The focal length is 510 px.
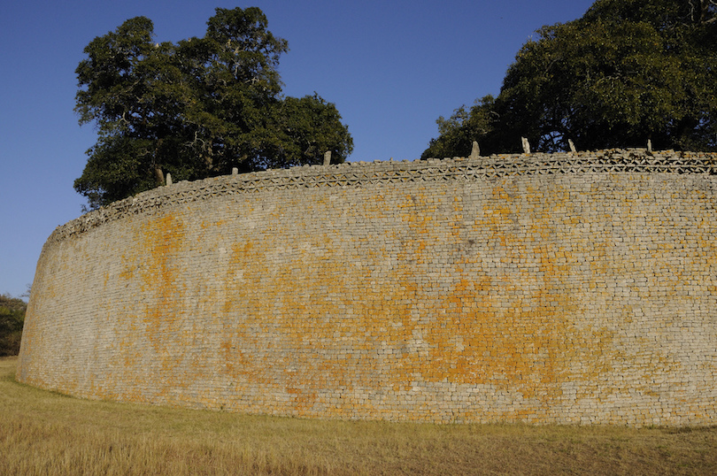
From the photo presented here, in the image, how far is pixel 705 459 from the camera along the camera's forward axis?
28.5ft

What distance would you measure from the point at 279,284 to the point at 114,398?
642 centimetres

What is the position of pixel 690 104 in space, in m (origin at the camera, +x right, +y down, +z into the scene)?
(12.19, -4.90, 18.70)

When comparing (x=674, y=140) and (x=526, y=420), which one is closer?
(x=526, y=420)

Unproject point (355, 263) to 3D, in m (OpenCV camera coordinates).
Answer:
(-0.08, 0.66, 13.30)

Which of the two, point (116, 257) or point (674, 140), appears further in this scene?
point (674, 140)

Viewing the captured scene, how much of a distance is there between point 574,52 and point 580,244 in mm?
10606

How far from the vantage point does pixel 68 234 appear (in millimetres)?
19969

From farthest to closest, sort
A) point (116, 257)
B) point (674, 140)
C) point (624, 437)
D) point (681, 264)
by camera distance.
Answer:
point (674, 140), point (116, 257), point (681, 264), point (624, 437)

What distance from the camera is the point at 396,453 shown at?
30.7 ft

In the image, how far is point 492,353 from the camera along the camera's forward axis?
1196cm

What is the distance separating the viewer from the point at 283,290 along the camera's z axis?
13.6 metres

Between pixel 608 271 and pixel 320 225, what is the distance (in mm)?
7319

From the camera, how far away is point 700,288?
39.4 ft

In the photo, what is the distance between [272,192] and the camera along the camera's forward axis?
1460cm

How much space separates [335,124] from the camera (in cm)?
2781

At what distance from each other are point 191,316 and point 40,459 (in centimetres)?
615

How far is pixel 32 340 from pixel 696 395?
23131 mm

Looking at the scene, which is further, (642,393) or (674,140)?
(674,140)

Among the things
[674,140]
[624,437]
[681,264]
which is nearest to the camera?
[624,437]

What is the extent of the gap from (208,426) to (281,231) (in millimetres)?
5354

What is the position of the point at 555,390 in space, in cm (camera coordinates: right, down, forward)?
(448, 347, 1156)

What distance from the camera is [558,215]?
12.7 metres
